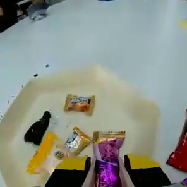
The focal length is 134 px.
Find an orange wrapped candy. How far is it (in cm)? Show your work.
Pixel: (80, 104)
Edge pixels: (65, 101), (93, 105)
Size in the image = sqrt((93 - 65)**2 + (105 - 101)**2) = 28 px
Physical size ~ 4.1 cm
Distance = focal length * physical size / size in the image = 134 * 4.1 / 28 = 19.6 cm
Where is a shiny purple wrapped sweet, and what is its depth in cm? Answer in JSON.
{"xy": [107, 169], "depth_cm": 9.7}
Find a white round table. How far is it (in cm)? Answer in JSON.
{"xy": [150, 45], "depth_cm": 29.7}
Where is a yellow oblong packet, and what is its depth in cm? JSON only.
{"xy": [43, 153], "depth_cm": 13.8}
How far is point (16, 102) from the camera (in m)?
0.17
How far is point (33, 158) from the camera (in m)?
0.13
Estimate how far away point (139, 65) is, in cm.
24.9
